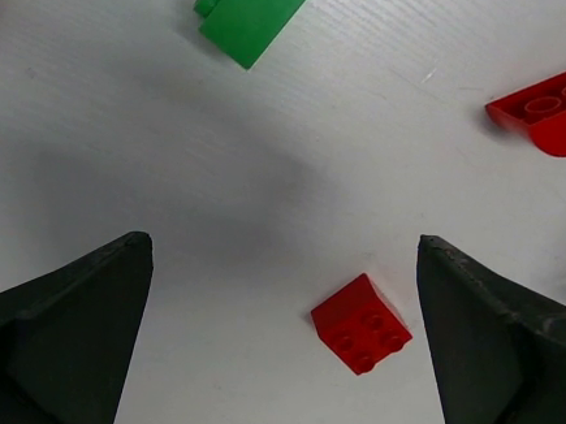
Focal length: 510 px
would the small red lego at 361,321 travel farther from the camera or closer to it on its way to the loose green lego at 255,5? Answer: closer
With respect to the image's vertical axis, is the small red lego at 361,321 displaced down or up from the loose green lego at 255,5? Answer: down
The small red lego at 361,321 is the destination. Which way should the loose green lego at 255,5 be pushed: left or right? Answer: right
